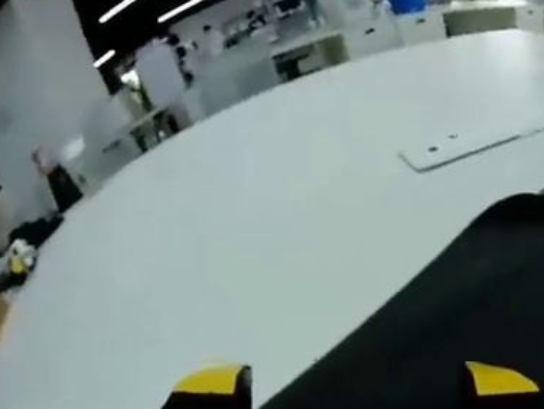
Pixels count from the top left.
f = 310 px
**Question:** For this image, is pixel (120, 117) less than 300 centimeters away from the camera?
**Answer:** Yes

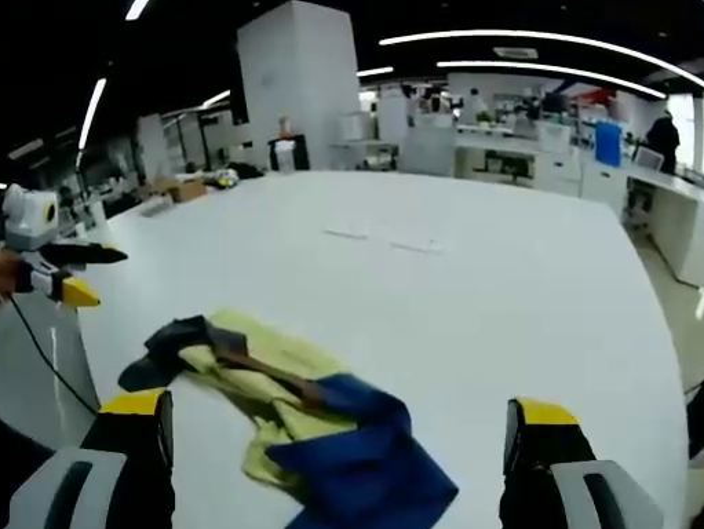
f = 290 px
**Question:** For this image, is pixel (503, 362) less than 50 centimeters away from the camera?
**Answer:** Yes

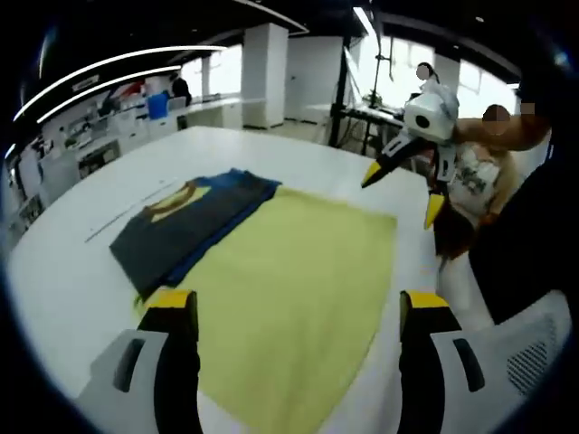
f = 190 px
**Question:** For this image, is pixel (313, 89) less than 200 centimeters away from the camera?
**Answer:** No

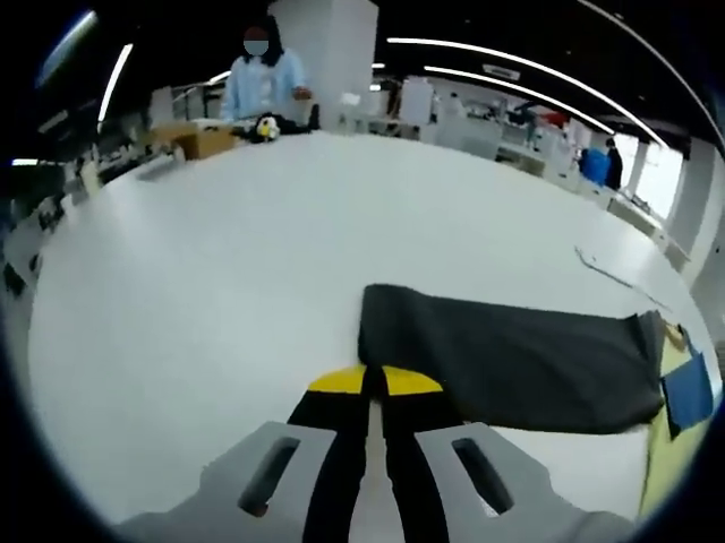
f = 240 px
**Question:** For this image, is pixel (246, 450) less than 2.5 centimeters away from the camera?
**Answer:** No

